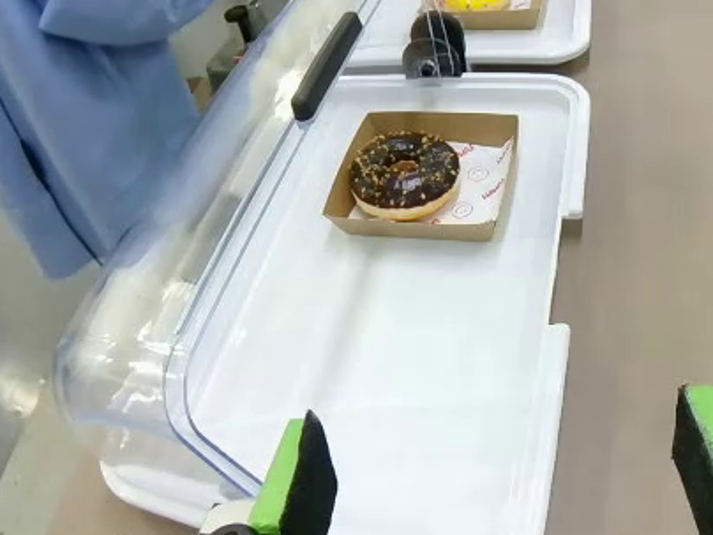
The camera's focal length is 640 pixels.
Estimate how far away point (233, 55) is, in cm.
171.0
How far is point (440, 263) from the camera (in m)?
0.490
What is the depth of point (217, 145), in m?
0.334
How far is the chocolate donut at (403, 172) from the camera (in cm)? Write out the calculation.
Actual span ≈ 8.8 cm
Edges: (352, 175), (457, 175)
Span in the image = 457 − 352 = 105 px
Distance = focal length × actual span / span in the image = 640 × 8.8 / 105 = 53.6 cm
